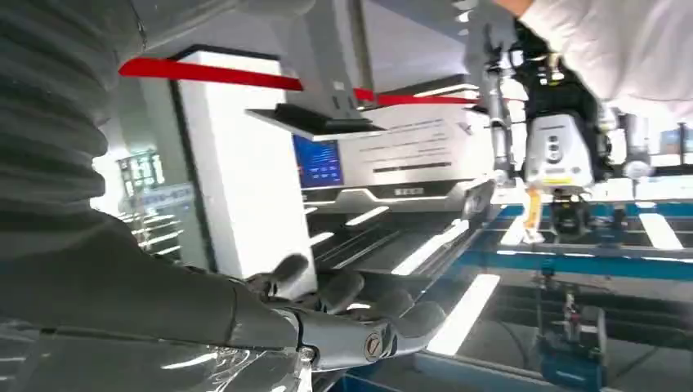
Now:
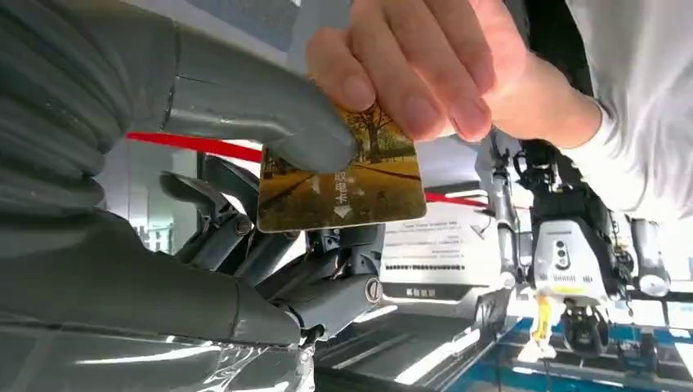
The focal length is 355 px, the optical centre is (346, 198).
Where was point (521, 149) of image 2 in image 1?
[516, 41]
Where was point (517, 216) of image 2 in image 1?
[509, 112]
